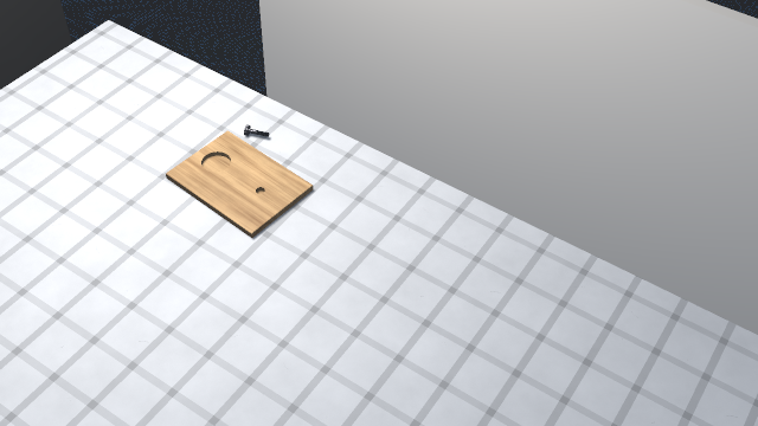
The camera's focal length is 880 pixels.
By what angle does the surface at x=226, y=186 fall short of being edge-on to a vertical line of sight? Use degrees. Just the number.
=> 90
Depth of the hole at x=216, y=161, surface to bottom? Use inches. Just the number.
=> 0.3
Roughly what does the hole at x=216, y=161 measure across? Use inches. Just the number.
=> 1.5
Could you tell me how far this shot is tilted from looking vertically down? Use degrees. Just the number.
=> 43
